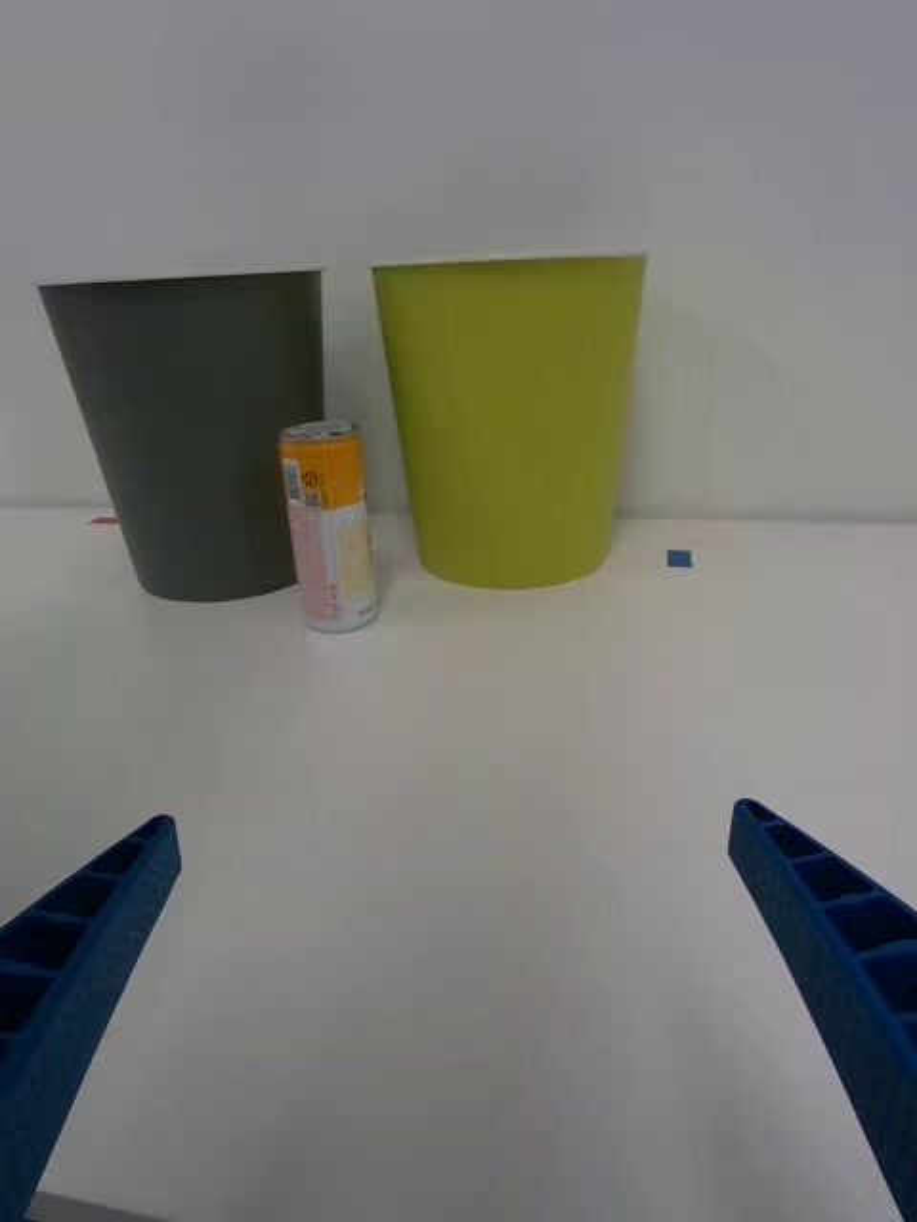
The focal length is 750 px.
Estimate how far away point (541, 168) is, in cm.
59.7
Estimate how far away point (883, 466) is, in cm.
65.6
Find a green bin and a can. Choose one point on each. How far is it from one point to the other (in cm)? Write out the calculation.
Green bin: pixel (511, 411), depth ≈ 50.4 cm
Can: pixel (329, 526), depth ≈ 47.8 cm
Gap across the image ≈ 14.2 cm
Depth gap = 50.4 − 47.8 = 2.6 cm
Distance = √(gap across the image² + depth gap²) = √(14.2² + 2.6²) = 14.4 cm
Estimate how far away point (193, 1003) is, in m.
0.256
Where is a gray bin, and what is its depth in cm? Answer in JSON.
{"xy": [190, 430], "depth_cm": 50.6}
